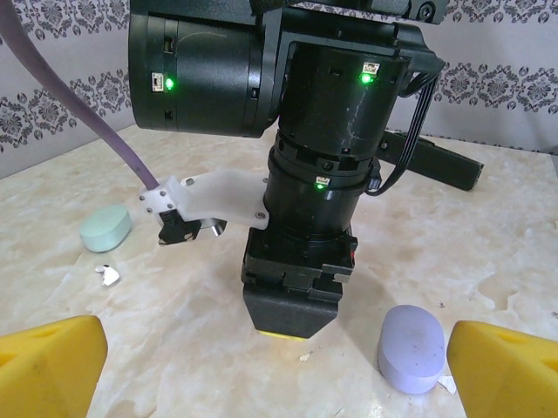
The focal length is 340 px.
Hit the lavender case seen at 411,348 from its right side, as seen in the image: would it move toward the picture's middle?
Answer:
Yes
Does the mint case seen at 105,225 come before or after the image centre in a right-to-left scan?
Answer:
After
